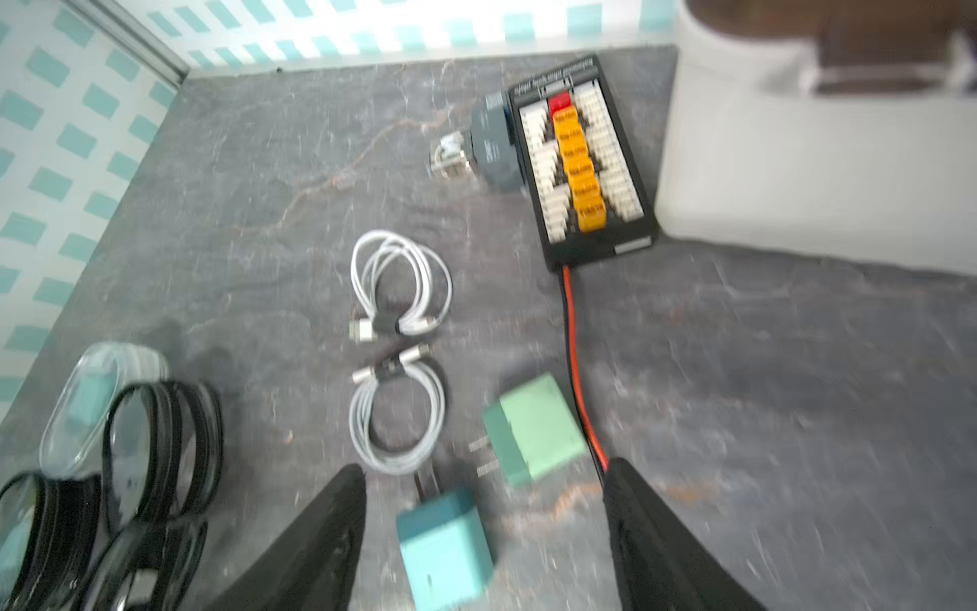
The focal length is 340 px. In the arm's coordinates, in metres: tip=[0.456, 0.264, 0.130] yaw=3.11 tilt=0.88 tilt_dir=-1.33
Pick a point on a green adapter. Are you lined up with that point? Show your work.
Green adapter: at (530, 425)
Spot straight below the gripper: (536, 468)
Offset right in the image ~ -0.002 m
Offset up in the image ~ 0.019 m
Image right, in the arm's axes = (cos(yaw), sin(yaw)) = (cos(3.11), sin(3.11)) = (-1.000, 0.032)
Image up, in the arm's axes = (-sin(yaw), cos(yaw)) = (-0.032, -1.000)
Move = offset right * image right + offset up * image up = -0.002 * (-1.000, 0.032) + 0.019 * (-0.032, -1.000) = (0.001, -0.019) m
Goal = tip + move = (0.456, 0.264) + (0.001, -0.019) = (0.457, 0.245) m
Length of the move = sqrt(0.001**2 + (-0.019)**2) = 0.019 m
Lined up (within 0.02 m)? 0.019 < 0.02, so yes
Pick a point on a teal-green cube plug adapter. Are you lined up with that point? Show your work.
Teal-green cube plug adapter: at (446, 554)
Spot straight below the gripper: (536, 468)
Offset right in the image ~ -0.049 m
Offset up in the image ~ -0.040 m
Image right, in the arm's axes = (cos(yaw), sin(yaw)) = (cos(3.11), sin(3.11)) = (-1.000, 0.032)
Image up, in the arm's axes = (-sin(yaw), cos(yaw)) = (-0.032, -1.000)
Move = offset right * image right + offset up * image up = -0.049 * (-1.000, 0.032) + (-0.040) * (-0.032, -1.000) = (0.050, 0.038) m
Goal = tip + move = (0.456, 0.264) + (0.050, 0.038) = (0.506, 0.302) m
Length of the move = sqrt(0.050**2 + 0.038**2) = 0.063 m
Lined up (within 0.02 m)? 0.063 >= 0.02, so no
